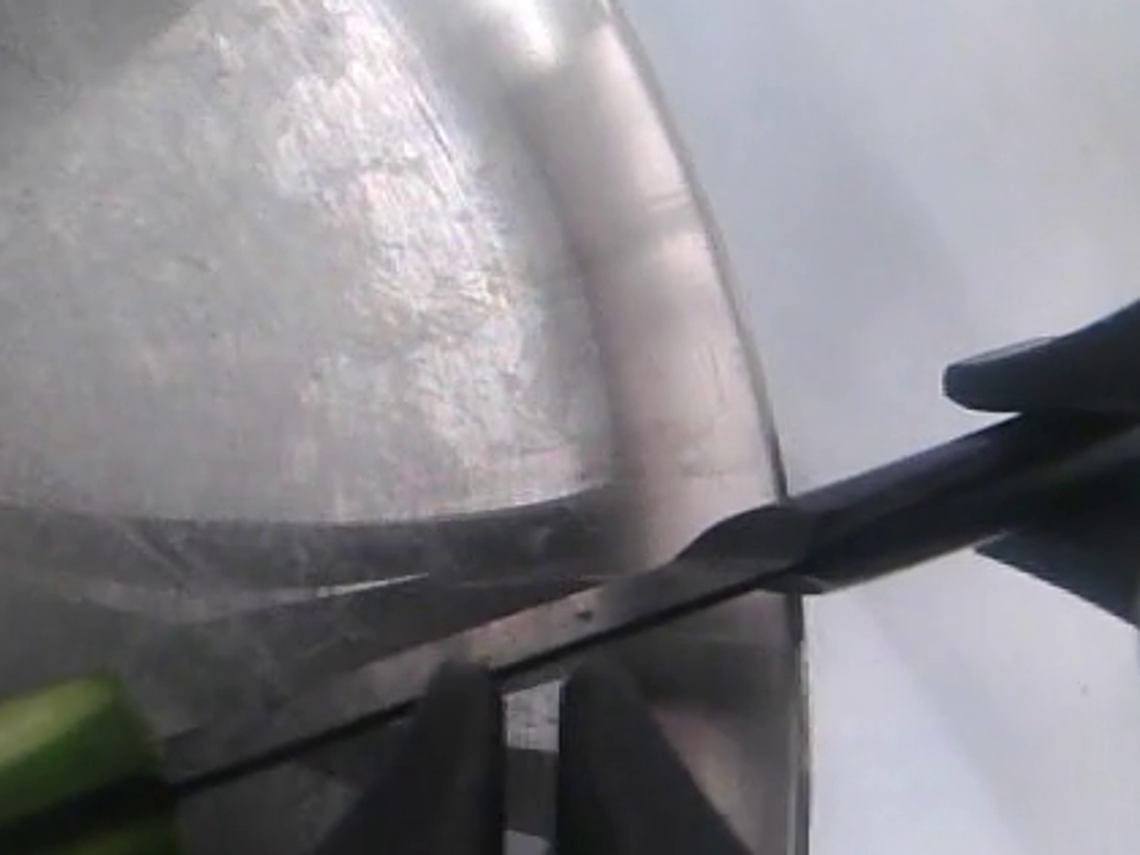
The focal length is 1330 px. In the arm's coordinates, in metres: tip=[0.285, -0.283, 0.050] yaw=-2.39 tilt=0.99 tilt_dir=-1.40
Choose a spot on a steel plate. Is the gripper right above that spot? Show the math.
Steel plate: at (720, 359)
Going straight down, the gripper lands at: (353, 796)
Offset right in the picture ≈ 0.059 m
Offset up in the picture ≈ 0.068 m
Picture right, in the arm's axes = (cos(yaw), sin(yaw)) = (cos(-2.39), sin(-2.39)) = (-0.731, -0.683)
Picture up, in the arm's axes = (-sin(yaw), cos(yaw)) = (0.683, -0.731)
Move = offset right · picture right + offset up · picture up = 0.059 · (-0.731, -0.683) + 0.068 · (0.683, -0.731) = (0.003, -0.090) m
Target = tip + move = (0.285, -0.283) + (0.003, -0.090) = (0.288, -0.373) m
Distance to move = √(0.003² + (-0.090)²) = 0.090 m
Lined up (within 0.02 m)? 0.090 ≥ 0.02, so no
